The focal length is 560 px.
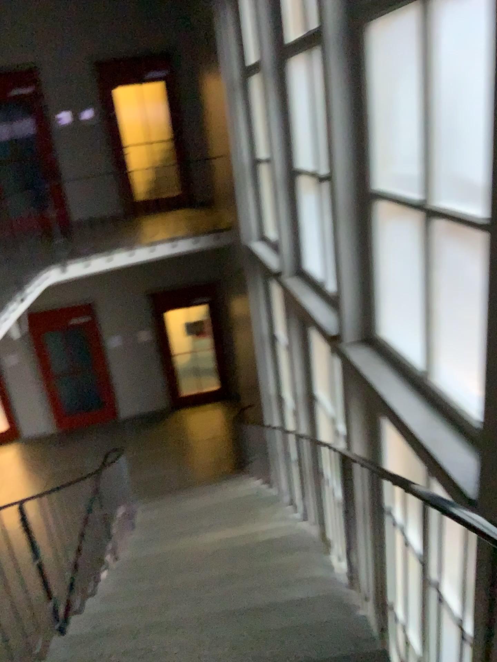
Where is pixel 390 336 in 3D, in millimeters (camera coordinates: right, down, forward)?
(810, 70, 3137)

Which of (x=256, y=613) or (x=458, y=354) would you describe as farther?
(x=256, y=613)

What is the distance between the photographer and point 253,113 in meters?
4.63

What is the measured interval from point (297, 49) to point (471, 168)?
2.05m

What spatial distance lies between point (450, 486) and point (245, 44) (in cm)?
385

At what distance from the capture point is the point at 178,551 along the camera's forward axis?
173 inches

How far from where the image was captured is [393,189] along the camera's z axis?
2971 millimetres

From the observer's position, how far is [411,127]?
2750 mm

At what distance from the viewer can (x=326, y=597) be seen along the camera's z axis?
302 centimetres

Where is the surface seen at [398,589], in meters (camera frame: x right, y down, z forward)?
(0.97, 1.70, 3.56)

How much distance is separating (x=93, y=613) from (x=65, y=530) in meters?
0.56

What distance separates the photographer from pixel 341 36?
2.75 meters

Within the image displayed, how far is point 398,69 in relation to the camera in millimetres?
2791

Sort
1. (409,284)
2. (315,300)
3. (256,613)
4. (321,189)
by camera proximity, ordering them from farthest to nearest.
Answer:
1. (321,189)
2. (315,300)
3. (256,613)
4. (409,284)

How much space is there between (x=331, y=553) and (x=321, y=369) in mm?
1149

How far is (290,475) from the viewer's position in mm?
4879

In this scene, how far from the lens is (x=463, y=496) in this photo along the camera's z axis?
82.1 inches

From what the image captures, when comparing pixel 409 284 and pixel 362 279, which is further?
pixel 362 279

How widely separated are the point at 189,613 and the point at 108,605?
59cm

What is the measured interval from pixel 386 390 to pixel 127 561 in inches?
108

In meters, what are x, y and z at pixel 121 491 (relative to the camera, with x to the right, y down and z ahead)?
(-1.08, 1.44, 4.76)

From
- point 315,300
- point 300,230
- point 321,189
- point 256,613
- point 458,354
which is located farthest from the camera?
point 300,230

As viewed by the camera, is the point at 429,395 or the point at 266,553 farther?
the point at 266,553
